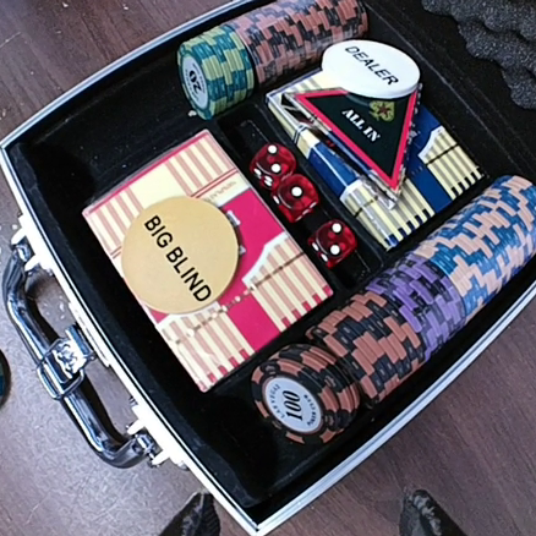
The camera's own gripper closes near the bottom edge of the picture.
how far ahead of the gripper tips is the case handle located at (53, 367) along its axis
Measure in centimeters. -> About 5.9 cm.
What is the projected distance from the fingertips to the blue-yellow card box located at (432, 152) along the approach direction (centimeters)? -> About 13.0 cm.
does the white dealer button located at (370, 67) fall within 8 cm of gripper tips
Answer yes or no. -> No.
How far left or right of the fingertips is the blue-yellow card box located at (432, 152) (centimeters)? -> 5.8 cm right.
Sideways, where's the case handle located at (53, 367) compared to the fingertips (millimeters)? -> 105 mm left.
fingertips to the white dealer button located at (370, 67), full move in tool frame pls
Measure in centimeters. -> 2.8 cm right, then 11.3 cm up, then 13.8 cm forward.
